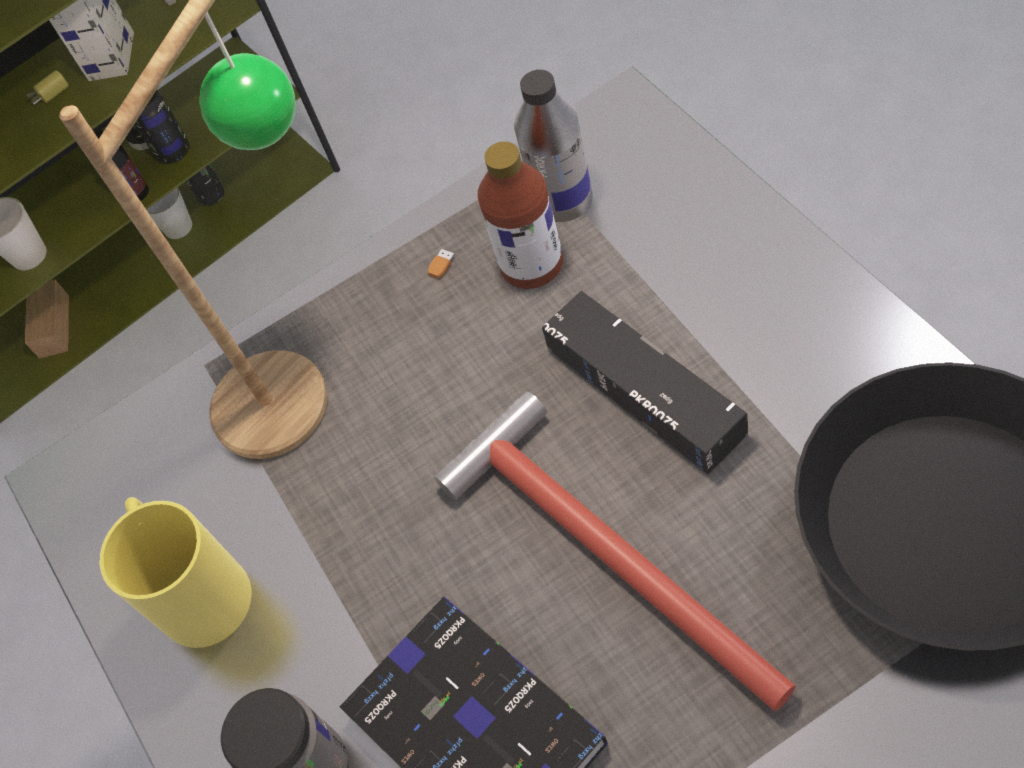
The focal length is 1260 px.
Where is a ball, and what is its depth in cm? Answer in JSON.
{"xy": [247, 102], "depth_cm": 91.0}
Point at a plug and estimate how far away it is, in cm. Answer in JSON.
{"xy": [440, 264], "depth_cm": 120.3}
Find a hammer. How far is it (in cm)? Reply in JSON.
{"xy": [607, 545], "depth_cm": 100.8}
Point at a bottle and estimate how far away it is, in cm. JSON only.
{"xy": [553, 145], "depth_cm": 112.1}
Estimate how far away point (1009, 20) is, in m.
2.24
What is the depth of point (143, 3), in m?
2.06
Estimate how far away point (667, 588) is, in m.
0.98
